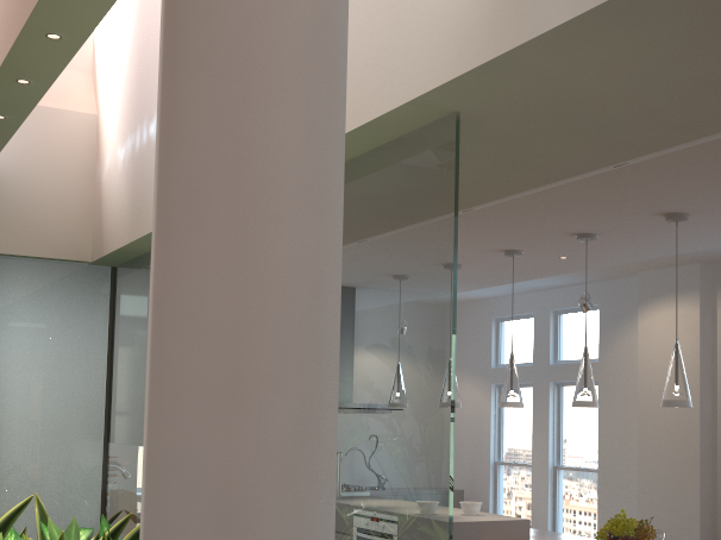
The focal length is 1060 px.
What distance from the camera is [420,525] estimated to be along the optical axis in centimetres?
281

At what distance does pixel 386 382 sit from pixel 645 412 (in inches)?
231

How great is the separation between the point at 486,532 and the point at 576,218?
2110 mm

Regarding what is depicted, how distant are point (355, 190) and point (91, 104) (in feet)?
10.2

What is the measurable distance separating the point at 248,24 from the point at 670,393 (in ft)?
13.2

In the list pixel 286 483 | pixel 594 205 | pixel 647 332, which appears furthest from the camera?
pixel 647 332

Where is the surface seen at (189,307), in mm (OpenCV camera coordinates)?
(-272, 61, 1702)

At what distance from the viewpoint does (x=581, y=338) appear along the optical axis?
957 cm

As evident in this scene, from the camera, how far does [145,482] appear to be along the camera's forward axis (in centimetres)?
173

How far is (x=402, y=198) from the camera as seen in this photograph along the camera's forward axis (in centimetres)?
307

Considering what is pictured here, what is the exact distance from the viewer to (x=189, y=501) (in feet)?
5.42

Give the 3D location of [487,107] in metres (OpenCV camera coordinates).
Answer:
(0.34, -0.43, 2.80)

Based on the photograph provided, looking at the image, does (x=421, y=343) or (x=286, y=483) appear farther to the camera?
(x=421, y=343)

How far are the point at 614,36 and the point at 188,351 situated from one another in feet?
3.88

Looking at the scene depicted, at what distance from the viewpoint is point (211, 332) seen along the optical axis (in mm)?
1684

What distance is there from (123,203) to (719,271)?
479 centimetres

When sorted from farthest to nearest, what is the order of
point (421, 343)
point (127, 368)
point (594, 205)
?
1. point (127, 368)
2. point (594, 205)
3. point (421, 343)

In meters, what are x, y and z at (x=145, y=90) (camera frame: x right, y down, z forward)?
(-1.01, -0.84, 5.11)

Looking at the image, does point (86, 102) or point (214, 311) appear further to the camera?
point (86, 102)

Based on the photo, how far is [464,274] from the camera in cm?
775

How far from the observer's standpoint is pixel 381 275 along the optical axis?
3.14 meters

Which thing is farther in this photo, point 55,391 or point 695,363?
point 695,363

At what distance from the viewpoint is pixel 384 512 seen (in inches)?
118
